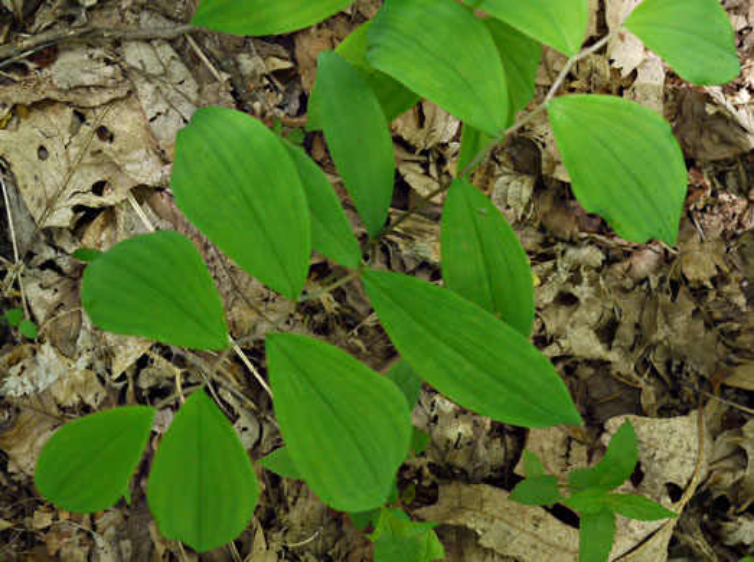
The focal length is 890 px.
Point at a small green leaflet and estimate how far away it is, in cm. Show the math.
Pixel: (469, 352)
Opposite edges: (362, 277), (578, 421)
Size in the image = √((578 - 362)² + (421 - 277)²) = 260 px
Physical size ≈ 10.0 cm
Depth = focal length × physical size / size in the image = 890 × 10.0 / 260 = 34.2 cm
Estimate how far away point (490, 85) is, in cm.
35.5
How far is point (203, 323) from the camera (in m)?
0.33
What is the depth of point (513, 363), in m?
0.34
